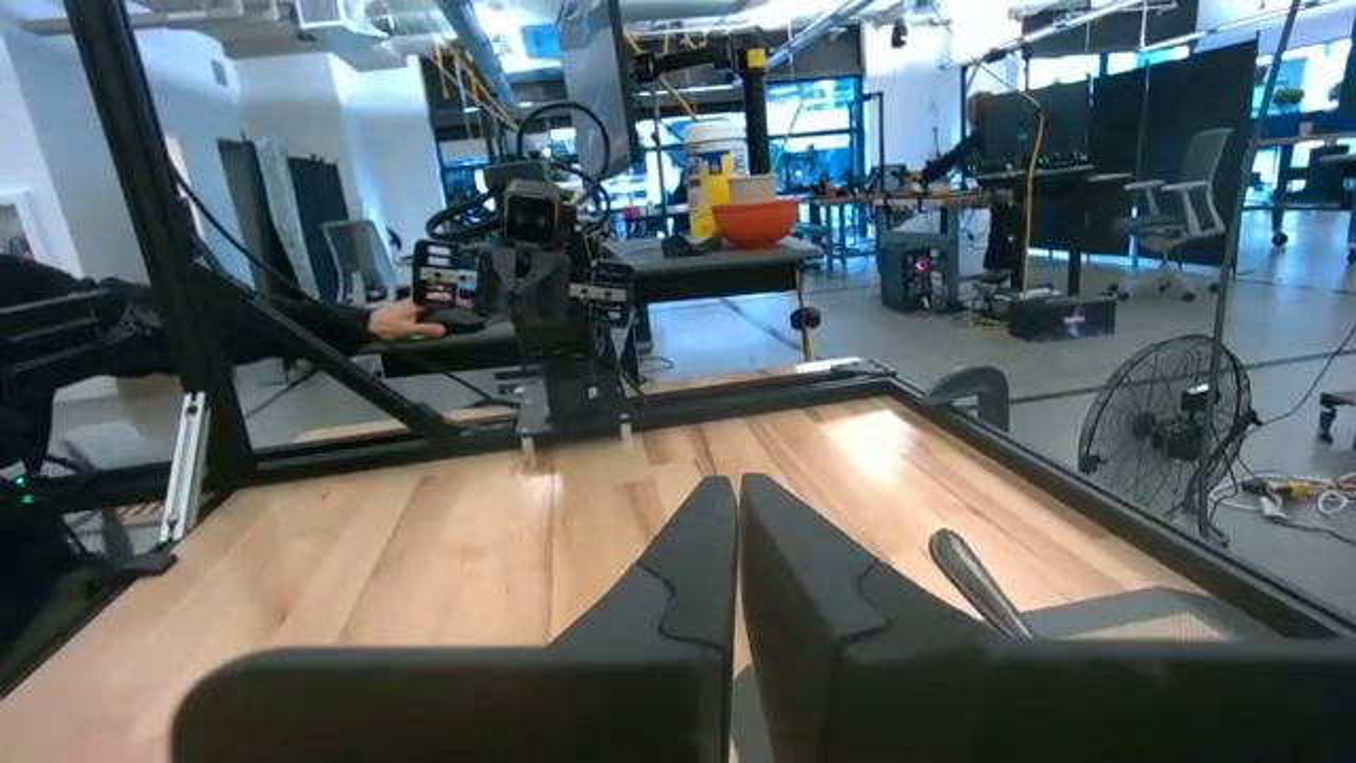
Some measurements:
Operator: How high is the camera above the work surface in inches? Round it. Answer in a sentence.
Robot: The lens's height over the work surface is 11 inches.
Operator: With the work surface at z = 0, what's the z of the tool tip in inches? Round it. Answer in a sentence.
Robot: The tool tip's height over the work surface is 9 inches.
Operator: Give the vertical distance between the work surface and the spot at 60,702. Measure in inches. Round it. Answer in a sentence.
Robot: Relative to the work surface, the height of the spot at 60,702 is 0 inches.
